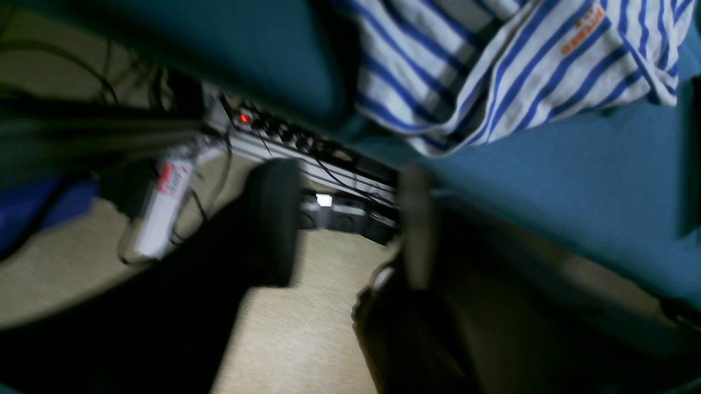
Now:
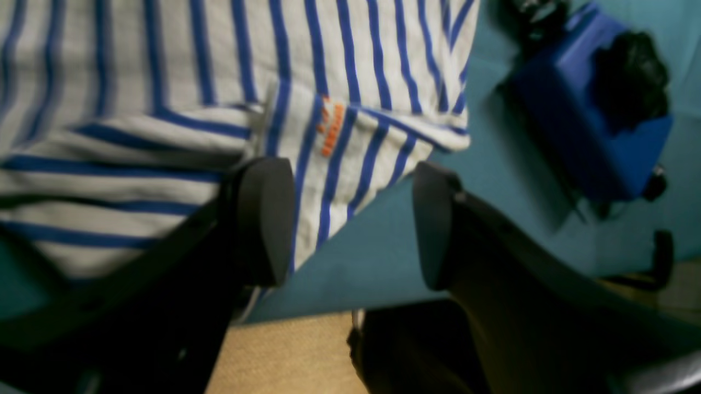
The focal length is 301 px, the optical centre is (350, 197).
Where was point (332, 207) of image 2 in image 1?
[541, 103]
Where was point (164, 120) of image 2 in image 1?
out of view
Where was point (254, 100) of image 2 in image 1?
out of view
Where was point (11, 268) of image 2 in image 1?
[311, 34]
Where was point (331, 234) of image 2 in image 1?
[529, 126]
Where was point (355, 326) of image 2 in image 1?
[375, 286]
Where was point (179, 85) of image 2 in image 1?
out of view
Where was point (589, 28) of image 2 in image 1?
out of view
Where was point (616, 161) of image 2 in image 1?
out of view
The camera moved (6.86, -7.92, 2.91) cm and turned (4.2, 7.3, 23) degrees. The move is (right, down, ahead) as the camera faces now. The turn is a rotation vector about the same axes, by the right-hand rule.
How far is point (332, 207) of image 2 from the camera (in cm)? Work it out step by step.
Match in image 1: (541, 103)
Lens distortion: small
Without the rotation = (541, 103) rotated by (-4.2, -7.3, -23) degrees = (446, 77)
Parallax in y = 77 - 207 = -130 px
Pixels from centre = 77 - 197 = -120 px
Depth = (focal length * move down - pixels from centre * move ahead) / parallax = (301 * (-7.92) - (-120) * 2.91) / (-130) = (-2383.92 - (-349.2)) / (-130) = -2034.72 / (-130) = 15.7 cm
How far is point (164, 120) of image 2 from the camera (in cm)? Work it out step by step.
Match in image 1: out of view, so can't triangulate
Estimated depth ~ 12.7 cm
